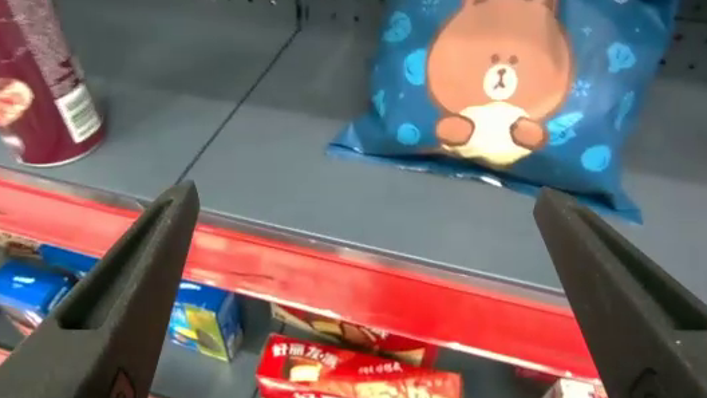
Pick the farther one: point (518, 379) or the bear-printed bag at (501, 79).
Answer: point (518, 379)
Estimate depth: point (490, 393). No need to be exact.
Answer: approximately 611 mm
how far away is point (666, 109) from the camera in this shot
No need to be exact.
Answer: approximately 408 mm
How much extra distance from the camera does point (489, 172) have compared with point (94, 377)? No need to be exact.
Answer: approximately 251 mm
